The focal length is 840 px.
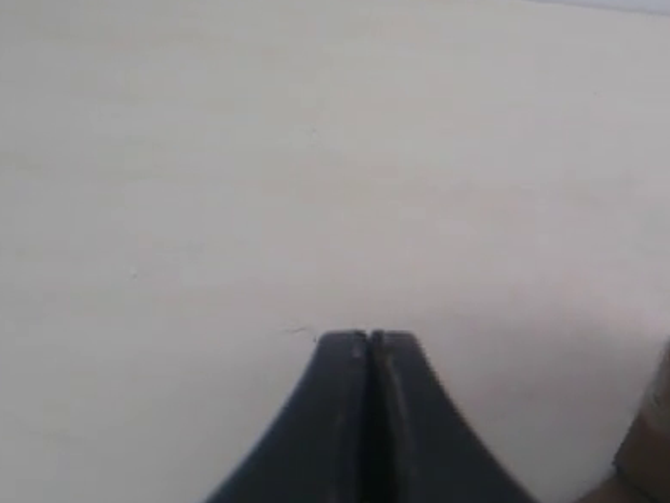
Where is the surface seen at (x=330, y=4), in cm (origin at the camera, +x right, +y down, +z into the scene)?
(-0.3, -18.4, 61.2)

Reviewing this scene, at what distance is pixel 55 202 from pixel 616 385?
10.52 inches

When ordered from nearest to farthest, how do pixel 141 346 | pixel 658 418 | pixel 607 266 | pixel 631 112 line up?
pixel 658 418 < pixel 141 346 < pixel 607 266 < pixel 631 112

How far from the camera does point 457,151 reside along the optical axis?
48.9 cm

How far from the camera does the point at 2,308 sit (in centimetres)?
34.8

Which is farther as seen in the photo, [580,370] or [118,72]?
[118,72]

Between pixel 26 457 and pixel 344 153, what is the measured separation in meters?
0.237

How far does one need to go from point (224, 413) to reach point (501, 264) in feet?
0.537

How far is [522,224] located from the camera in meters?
0.447

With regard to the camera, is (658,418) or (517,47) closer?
(658,418)

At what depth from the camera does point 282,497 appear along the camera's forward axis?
7.8cm

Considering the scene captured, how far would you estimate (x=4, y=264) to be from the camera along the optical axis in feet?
1.202

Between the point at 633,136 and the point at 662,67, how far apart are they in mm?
122

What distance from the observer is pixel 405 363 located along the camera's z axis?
0.347 ft

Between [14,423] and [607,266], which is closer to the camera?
[14,423]

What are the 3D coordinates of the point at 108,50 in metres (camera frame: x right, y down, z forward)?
(-0.138, -0.123, 0.511)

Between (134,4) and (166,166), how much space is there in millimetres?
184

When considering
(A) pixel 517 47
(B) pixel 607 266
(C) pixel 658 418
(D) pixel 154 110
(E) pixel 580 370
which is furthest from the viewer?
(A) pixel 517 47

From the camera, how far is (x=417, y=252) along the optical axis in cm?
41.5

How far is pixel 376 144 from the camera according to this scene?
1.578 feet

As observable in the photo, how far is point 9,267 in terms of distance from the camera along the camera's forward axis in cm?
36.5

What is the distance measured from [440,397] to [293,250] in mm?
305

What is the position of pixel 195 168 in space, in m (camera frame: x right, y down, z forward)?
(-0.072, -0.043, 0.437)
